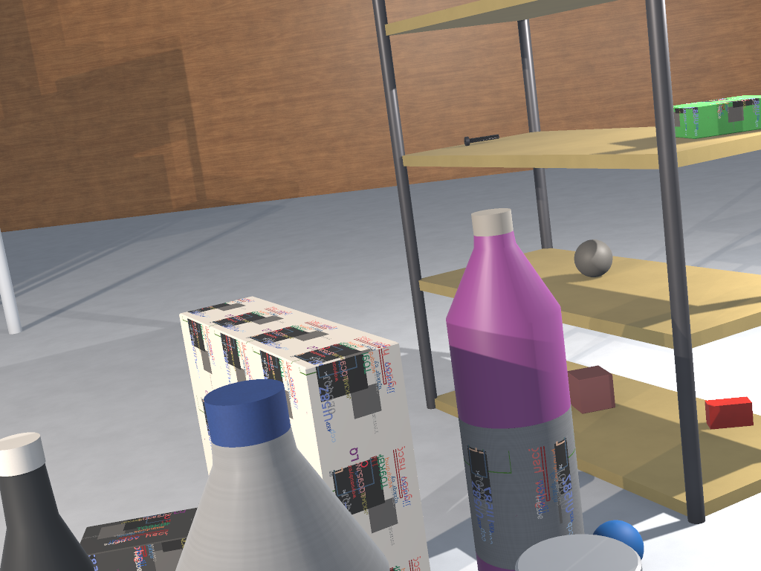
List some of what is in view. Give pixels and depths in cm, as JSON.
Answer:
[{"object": "box", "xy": [718, 117], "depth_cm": 90.1}]

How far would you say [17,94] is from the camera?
4.350 m

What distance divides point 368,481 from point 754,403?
0.777 meters

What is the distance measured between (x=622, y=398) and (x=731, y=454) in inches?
8.29

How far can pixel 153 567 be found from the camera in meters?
0.814

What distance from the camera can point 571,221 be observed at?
8.459ft

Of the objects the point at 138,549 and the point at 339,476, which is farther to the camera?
the point at 138,549

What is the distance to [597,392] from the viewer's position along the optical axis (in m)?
1.140

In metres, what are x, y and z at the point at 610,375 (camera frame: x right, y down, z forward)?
(0.266, 0.104, 1.139)

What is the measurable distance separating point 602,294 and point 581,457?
0.170 m

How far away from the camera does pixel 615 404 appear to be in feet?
3.802

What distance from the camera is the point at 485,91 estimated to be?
12.948 ft

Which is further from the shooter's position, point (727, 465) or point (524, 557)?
point (727, 465)

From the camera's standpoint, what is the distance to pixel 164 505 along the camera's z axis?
42.47 inches

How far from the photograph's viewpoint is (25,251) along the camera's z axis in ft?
11.911

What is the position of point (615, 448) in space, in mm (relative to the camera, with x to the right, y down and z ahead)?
(246, 170, 1028)

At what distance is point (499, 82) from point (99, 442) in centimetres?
292.3

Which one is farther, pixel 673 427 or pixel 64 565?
pixel 673 427
